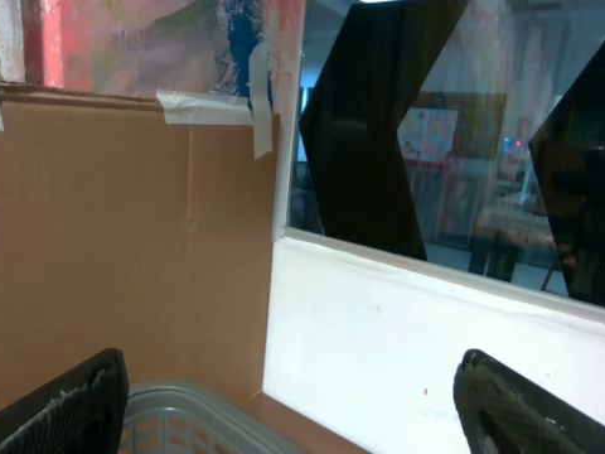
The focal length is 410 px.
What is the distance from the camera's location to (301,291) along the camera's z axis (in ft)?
2.723

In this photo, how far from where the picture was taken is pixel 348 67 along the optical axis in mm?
744

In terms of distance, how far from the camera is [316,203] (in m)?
0.823

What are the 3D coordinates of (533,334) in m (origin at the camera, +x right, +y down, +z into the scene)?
(0.335, 0.156, 0.601)

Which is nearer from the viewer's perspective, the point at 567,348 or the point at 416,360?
the point at 567,348

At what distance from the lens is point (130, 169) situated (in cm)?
54.0

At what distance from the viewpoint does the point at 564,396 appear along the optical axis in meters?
0.587

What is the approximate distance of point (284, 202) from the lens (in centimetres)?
82.7

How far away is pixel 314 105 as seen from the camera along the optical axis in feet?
2.613

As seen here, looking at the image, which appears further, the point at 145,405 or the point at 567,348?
the point at 567,348

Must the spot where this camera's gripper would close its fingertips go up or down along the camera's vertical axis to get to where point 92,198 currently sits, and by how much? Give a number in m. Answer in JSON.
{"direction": "up", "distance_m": 0.069}

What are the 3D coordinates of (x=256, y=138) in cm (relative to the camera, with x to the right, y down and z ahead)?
(-8.2, -15.8, 72.6)

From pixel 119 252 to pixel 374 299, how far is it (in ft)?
1.430

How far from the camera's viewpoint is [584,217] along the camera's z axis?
1.867 feet

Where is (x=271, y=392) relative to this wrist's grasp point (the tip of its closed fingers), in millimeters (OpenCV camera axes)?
(-65, 337, 816)

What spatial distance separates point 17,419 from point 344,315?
0.741 metres

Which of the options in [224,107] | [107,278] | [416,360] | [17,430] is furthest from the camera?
[416,360]

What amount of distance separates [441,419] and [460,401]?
69.0 cm

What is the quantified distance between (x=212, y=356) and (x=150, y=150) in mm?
399

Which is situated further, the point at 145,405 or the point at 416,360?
the point at 416,360

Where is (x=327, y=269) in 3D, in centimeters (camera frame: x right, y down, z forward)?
(4.6, 8.1, 78.8)

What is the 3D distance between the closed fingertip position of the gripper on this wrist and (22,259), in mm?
475

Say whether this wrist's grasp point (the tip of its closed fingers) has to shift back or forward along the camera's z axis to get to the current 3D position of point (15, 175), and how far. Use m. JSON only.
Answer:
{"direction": "forward", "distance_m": 0.335}

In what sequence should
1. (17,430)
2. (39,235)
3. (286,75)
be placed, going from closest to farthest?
1. (17,430)
2. (39,235)
3. (286,75)

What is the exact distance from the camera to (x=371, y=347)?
755mm

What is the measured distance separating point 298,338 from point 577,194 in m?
0.551

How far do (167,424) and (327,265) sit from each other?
408 mm
